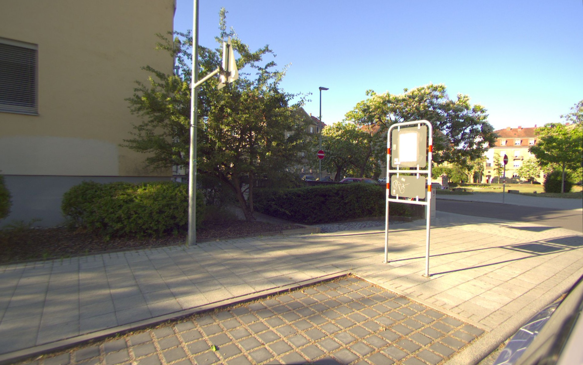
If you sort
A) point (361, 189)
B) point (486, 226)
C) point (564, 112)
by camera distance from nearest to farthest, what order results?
point (486, 226) < point (361, 189) < point (564, 112)

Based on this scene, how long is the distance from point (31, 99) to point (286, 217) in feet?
38.4

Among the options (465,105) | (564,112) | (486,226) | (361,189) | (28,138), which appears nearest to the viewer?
(28,138)

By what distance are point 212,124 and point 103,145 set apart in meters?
3.36

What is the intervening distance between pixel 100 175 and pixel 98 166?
8.6 inches

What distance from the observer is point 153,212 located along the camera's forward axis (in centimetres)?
553

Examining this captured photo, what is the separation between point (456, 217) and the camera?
1012 centimetres

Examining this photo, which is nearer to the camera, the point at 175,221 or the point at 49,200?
the point at 175,221

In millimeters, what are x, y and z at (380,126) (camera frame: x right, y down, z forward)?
(9615, -5230, 31212)

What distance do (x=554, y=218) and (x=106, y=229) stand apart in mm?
14238

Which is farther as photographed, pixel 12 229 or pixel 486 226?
pixel 486 226

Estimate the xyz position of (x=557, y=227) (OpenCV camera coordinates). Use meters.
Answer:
(8.00, 1.37, 8.92)

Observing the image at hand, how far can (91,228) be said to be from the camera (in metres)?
6.06

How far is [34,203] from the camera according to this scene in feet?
21.9

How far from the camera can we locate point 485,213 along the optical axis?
12.6 metres

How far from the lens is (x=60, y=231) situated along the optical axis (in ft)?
20.1

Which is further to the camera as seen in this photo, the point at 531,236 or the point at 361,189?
the point at 361,189

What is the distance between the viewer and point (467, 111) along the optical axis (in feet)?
85.2

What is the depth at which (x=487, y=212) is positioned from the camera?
13027 mm

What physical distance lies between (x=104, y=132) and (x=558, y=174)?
45132mm

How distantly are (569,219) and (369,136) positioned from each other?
27.4m

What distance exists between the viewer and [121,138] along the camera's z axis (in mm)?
7566

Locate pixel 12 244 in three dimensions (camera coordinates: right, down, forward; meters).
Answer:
(-4.45, 1.02, 4.88)
